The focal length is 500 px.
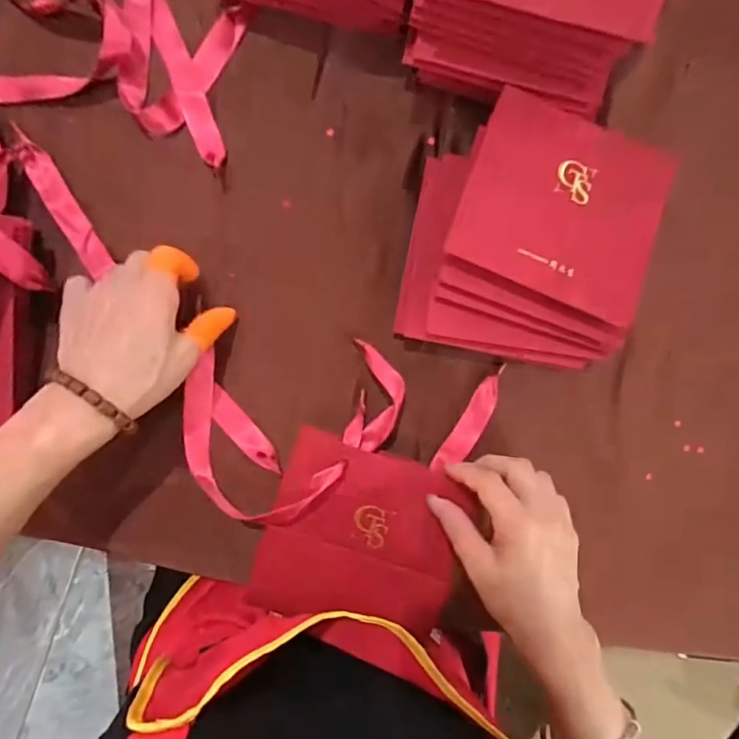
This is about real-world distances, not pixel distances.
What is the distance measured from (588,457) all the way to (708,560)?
12.2cm

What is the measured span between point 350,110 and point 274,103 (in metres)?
0.057

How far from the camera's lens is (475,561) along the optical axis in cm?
30.8

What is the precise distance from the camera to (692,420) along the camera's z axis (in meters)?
0.393

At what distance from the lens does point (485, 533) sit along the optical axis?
12.70 inches

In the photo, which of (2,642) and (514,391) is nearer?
(514,391)

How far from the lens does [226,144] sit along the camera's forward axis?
0.380m

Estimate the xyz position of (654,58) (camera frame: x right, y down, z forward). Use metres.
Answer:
(0.226, -0.244, 0.408)

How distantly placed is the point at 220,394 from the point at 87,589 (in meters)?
0.709

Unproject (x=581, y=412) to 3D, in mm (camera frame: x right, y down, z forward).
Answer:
(175, 36, 407)

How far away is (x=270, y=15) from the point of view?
15.11 inches

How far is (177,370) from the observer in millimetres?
314

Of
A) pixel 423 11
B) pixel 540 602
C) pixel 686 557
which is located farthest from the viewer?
pixel 686 557

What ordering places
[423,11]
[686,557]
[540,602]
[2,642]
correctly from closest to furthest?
[540,602], [423,11], [686,557], [2,642]

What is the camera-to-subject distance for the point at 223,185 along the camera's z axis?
380mm

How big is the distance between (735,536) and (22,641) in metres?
1.056

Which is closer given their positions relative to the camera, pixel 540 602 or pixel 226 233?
pixel 540 602

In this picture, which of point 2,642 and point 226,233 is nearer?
point 226,233

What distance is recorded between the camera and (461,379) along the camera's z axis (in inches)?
15.50

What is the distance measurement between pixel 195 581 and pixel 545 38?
0.506m

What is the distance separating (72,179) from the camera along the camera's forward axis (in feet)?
1.200

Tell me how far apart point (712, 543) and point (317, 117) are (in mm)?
453

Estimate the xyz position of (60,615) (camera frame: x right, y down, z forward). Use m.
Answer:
(-0.532, 0.426, 0.836)
